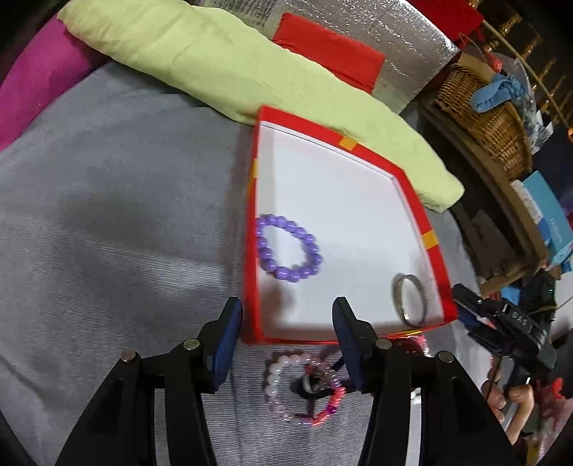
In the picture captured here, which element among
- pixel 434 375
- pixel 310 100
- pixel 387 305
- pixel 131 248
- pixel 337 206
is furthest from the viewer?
pixel 310 100

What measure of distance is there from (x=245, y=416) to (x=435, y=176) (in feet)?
1.682

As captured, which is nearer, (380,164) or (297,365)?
(297,365)

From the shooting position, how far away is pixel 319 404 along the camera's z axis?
0.122m

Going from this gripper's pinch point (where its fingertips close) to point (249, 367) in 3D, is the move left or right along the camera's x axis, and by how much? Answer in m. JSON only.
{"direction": "left", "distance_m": 0.023}

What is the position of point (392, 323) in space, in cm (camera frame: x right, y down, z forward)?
(10.2, 7.5, 18.5)

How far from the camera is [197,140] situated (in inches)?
7.78

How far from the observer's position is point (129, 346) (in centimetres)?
9.1

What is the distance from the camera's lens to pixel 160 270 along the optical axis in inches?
4.87

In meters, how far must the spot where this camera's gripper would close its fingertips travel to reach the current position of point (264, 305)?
0.018

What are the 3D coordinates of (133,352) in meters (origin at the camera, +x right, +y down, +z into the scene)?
(-0.060, 0.042, 0.063)

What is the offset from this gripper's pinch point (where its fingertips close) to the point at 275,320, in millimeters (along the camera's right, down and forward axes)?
(-7, 14, 9)

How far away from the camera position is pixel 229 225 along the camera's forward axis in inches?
6.58

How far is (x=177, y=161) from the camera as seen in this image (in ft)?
0.567

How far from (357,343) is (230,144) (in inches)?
8.83

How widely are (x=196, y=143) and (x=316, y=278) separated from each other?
176 mm

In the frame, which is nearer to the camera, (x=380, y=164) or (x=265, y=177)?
(x=265, y=177)

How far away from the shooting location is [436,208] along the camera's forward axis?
441mm

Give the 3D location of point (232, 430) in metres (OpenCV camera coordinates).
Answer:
(-0.031, 0.108, 0.092)

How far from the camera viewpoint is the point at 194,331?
11.6cm

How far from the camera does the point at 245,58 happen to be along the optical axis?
19.0 cm

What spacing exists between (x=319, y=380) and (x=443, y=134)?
3.008ft

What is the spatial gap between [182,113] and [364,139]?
0.275 meters

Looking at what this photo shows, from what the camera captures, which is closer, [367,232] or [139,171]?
[139,171]

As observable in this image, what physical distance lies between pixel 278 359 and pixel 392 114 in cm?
48.7

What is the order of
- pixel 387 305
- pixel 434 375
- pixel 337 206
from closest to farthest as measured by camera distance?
pixel 434 375 < pixel 387 305 < pixel 337 206

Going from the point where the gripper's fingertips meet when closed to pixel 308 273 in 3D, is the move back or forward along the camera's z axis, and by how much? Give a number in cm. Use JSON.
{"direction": "forward", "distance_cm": 3.6}
